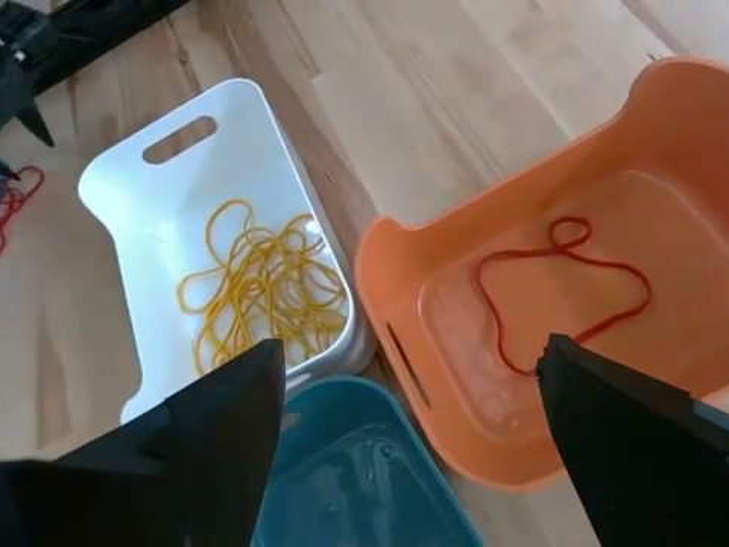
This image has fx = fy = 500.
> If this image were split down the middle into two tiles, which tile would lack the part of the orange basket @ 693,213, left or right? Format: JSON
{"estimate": "left"}
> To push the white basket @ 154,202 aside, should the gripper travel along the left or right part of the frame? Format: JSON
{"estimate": "left"}
